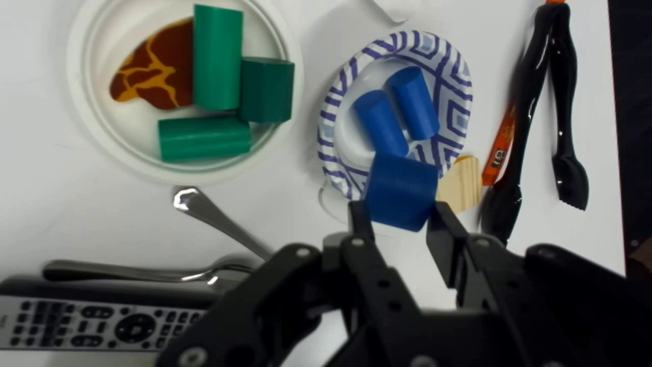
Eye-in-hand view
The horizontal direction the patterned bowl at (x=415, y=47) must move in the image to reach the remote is left.
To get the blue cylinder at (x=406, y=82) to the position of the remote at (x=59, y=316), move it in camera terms 10 in left, 7 in down and 1 in back.
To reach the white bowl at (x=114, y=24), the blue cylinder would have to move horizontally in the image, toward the left.
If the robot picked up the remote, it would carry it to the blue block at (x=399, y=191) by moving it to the right in the frame.
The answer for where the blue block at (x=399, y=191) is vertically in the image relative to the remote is up.
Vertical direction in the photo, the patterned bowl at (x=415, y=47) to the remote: down.
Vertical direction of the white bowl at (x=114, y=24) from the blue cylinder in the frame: up
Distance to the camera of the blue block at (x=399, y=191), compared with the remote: closer.
